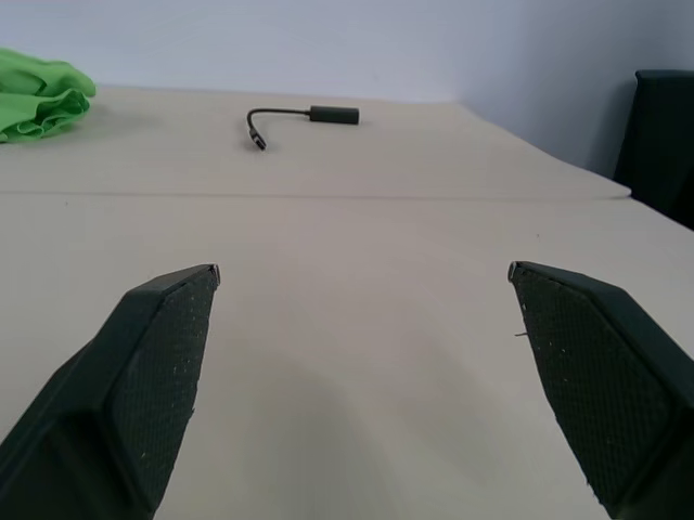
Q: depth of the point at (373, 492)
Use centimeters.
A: The depth is 11.9 cm.
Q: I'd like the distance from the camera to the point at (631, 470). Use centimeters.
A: Close to 6.3 cm.
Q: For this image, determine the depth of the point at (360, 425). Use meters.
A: That's 0.142 m.
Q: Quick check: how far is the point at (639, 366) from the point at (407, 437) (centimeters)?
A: Roughly 8.8 cm in a straight line.
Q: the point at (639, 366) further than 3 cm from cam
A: Yes
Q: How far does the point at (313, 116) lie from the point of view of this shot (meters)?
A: Somewhere near 0.537 m.
